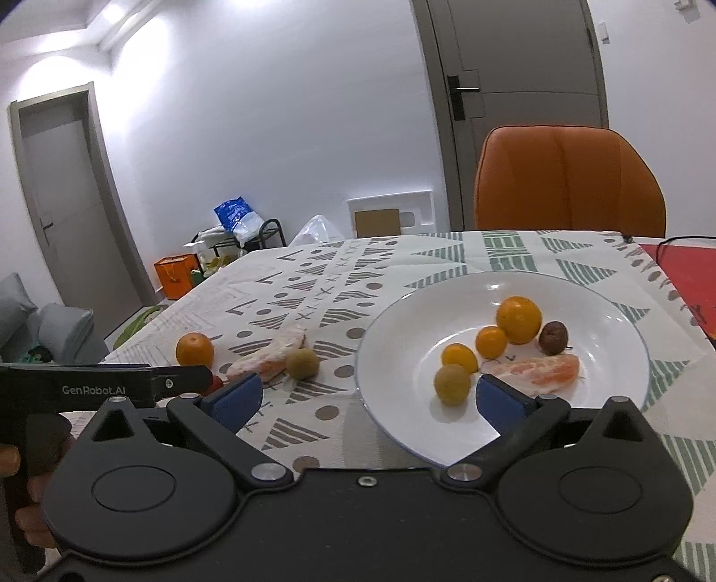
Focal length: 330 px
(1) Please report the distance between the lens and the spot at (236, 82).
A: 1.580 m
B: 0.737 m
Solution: A
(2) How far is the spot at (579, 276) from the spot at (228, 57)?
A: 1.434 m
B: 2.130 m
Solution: B
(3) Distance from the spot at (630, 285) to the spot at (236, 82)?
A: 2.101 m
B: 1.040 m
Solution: A
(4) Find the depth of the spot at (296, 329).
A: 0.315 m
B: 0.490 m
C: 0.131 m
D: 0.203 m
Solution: A
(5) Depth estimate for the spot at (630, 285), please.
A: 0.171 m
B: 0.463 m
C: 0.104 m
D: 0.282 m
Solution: D
